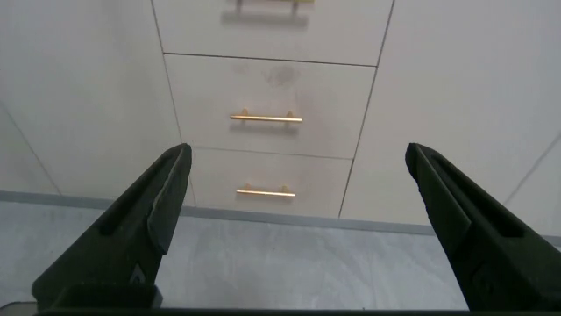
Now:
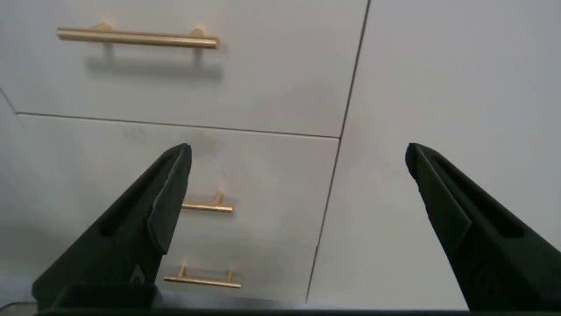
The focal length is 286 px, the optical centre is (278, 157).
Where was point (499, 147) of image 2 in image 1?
[471, 68]
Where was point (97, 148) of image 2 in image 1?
[213, 80]
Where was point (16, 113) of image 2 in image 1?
[163, 53]
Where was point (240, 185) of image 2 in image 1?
[305, 106]
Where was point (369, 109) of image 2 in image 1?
[393, 44]
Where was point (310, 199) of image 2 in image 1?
[351, 115]
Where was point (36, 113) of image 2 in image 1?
[180, 54]
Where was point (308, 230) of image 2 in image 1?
[346, 143]
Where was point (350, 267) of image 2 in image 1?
[373, 178]
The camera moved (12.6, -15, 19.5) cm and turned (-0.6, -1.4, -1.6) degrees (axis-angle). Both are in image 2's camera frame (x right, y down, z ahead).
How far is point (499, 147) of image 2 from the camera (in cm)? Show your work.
Same point in image 1: (471, 68)
Lens distortion: small
With the camera's turn undone = (471, 68) rotated by (0.6, 1.4, 1.6) degrees = (485, 69)
Disparity in y = 69 - 147 = -78 px
Pixels from centre = 69 - 157 = -88 px
Depth = (focal length * move down - pixels from centre * move ahead) / disparity = (286 * (-15) - (-88) * 19.5) / (-78) = (-4290 - (-1716)) / (-78) = -2574 / (-78) = 33.0 cm
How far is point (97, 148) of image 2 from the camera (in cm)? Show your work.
Same point in image 1: (213, 80)
Lens distortion: small
With the camera's turn undone = (213, 80) rotated by (0.6, 1.4, 1.6) degrees = (222, 75)
Disparity in x = 222 - 97 = 125 px
Pixels from centre = 222 - 278 = -56 px
Depth = (focal length * move right - pixels from centre * move ahead) / disparity = (286 * 12.6 - (-56) * 19.5) / 125 = (3603.6 - (-1092)) / 125 = 4695.6 / 125 = 37.6 cm
